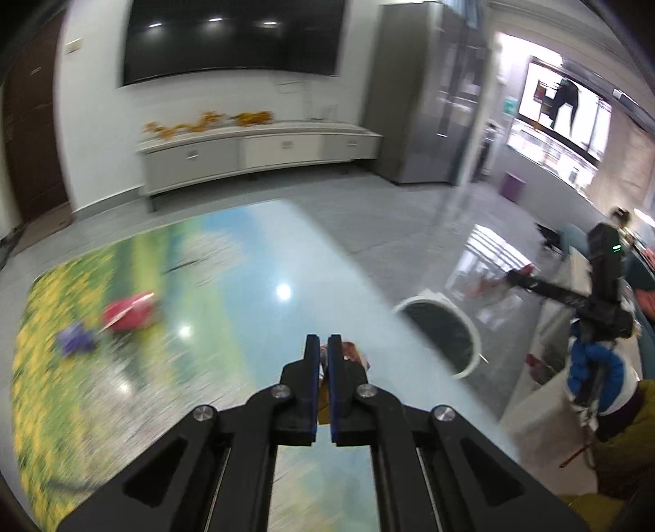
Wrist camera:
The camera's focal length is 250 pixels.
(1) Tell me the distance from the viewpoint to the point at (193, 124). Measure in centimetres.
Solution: roughly 125.2 cm
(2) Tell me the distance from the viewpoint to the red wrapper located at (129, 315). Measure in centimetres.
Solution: roughly 21.4 cm
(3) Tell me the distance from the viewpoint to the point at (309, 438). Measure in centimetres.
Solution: roughly 6.8 cm
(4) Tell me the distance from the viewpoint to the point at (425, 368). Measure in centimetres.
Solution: roughly 25.6 cm
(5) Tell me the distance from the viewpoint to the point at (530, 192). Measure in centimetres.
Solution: roughly 257.7 cm
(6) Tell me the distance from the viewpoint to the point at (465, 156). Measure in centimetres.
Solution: roughly 213.7 cm
